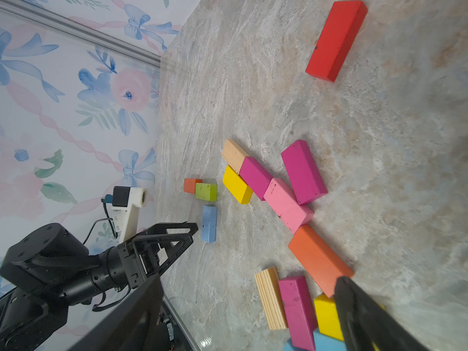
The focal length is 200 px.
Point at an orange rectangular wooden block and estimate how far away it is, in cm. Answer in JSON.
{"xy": [321, 262], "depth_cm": 18.9}
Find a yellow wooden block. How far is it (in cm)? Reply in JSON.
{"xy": [233, 182], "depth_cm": 30.7}
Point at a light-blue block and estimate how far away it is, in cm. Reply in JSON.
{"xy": [210, 210], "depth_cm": 35.7}
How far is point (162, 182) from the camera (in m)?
0.620
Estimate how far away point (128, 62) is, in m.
0.698
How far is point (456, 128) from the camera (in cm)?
13.8
